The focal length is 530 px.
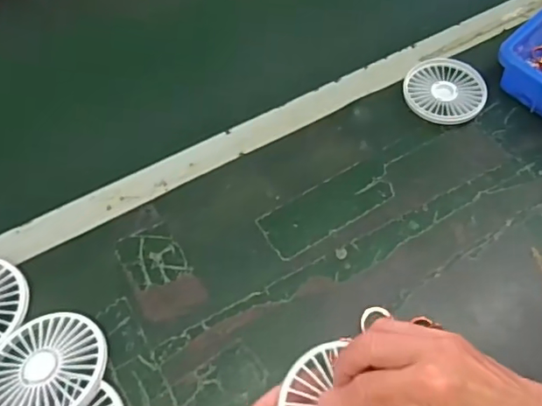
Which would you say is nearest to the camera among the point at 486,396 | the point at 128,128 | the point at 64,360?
the point at 486,396

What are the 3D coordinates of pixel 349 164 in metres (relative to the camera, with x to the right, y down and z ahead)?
(0.081, -0.040, 0.527)

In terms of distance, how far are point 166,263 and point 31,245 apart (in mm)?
120

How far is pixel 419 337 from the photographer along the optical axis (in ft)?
1.065

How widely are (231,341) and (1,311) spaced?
18.6 cm

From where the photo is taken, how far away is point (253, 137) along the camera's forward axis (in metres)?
0.558

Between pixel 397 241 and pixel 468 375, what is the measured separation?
0.640ft

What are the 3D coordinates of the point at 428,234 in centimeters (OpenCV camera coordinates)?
(14.9, 2.9, 48.7)

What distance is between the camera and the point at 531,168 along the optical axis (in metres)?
0.503

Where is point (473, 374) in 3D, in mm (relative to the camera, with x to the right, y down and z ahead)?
(119, 100, 306)

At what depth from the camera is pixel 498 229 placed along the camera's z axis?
48.0cm

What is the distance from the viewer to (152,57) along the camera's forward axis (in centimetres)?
92.5

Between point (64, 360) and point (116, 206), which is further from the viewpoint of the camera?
point (116, 206)

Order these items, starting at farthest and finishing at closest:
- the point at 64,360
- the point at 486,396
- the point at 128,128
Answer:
the point at 128,128 > the point at 64,360 > the point at 486,396

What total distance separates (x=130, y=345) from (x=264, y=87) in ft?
2.077

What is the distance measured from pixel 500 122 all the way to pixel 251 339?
330 mm

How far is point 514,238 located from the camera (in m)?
0.474

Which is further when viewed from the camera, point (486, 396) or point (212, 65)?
point (212, 65)

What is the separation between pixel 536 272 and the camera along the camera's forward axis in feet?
1.511

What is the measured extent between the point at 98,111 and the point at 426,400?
2.503ft

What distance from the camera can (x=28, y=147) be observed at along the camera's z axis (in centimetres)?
86.8

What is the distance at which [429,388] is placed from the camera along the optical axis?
30.0 cm
